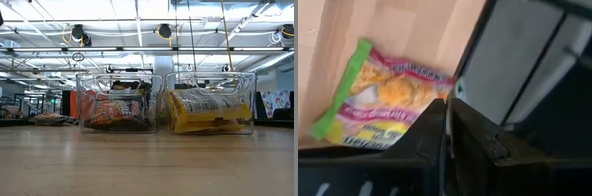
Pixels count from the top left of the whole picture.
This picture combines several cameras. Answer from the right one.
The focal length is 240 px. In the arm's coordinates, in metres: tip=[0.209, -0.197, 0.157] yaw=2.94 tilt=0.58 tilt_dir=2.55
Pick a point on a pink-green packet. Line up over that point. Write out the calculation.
Pink-green packet: at (378, 104)
Where the gripper would land: (346, 10)
Offset right in the picture ~ 0.009 m
Offset up in the picture ~ -0.096 m
Picture right, in the arm's axes = (cos(yaw), sin(yaw)) = (cos(2.94), sin(2.94)) = (-0.980, 0.200)
Picture up, in the arm's axes = (-sin(yaw), cos(yaw)) = (-0.200, -0.980)
Move = offset right * picture right + offset up * picture up = 0.009 * (-0.980, 0.200) + (-0.096) * (-0.200, -0.980) = (0.010, 0.096) m
New position = tip + move = (0.209, -0.197) + (0.010, 0.096) = (0.219, -0.101) m
Distance to move = sqrt(0.010**2 + 0.096**2) = 0.097 m
Already lined up (within 0.02 m)? 0.097 >= 0.02, so no
